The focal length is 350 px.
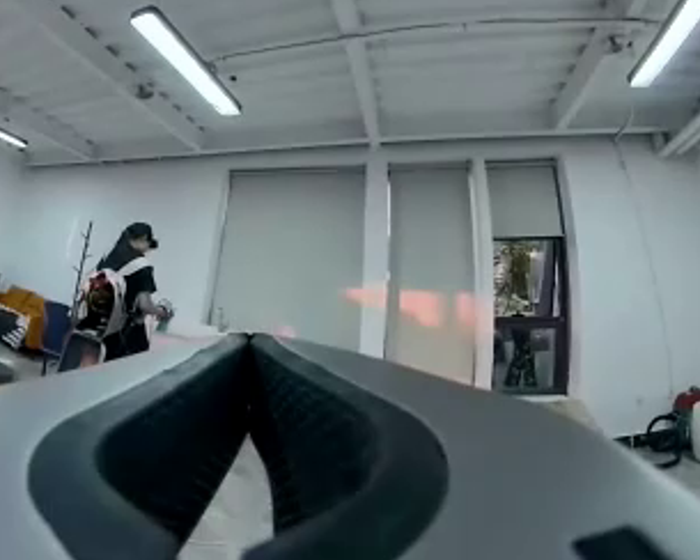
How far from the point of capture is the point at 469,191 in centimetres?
333.5

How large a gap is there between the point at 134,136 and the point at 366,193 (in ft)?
9.368

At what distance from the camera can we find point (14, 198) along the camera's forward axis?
11.953 feet

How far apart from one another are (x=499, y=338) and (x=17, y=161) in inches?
262.08

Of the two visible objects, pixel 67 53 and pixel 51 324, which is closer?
pixel 67 53

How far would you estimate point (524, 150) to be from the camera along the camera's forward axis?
124.49 inches

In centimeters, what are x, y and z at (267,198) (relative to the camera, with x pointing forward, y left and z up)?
(357.1, 86.4, 84.4)

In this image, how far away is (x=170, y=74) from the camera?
2201 mm

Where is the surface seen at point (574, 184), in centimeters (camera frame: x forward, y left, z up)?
(308.1, -213.1, 74.1)

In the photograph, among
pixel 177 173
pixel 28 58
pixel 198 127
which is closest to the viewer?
pixel 28 58

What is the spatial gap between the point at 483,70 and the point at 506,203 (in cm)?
134.2

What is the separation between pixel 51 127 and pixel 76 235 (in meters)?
1.460

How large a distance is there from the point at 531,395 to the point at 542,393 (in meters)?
0.108

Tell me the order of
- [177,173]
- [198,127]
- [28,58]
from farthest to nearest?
[177,173] > [198,127] > [28,58]

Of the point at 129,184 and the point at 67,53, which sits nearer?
the point at 67,53

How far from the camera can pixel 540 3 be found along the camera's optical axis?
164.6 centimetres

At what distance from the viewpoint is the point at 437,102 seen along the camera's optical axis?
9.176 feet

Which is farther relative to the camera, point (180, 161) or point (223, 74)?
point (180, 161)

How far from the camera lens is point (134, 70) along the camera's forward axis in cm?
207.9

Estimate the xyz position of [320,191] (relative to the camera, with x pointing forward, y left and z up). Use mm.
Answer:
(3509, 288, 889)

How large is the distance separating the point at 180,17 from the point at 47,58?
57.87 inches

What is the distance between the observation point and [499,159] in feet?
10.534

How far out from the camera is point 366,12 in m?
1.729
